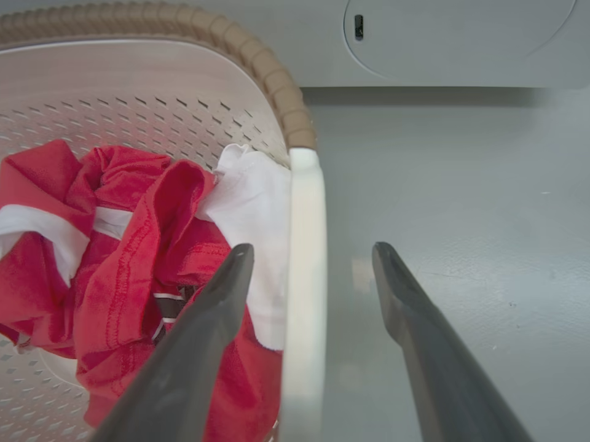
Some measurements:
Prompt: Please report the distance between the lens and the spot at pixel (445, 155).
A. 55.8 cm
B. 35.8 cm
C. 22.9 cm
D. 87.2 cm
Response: C

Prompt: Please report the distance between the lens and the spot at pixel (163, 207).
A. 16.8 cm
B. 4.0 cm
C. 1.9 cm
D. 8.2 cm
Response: A

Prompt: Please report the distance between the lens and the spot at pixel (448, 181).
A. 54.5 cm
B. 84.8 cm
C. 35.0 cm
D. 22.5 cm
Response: D

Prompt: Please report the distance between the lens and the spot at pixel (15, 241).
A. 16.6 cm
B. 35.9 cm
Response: A

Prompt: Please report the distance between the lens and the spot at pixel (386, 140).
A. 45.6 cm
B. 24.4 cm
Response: B

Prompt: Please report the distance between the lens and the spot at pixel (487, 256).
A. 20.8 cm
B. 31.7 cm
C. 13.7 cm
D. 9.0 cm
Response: A

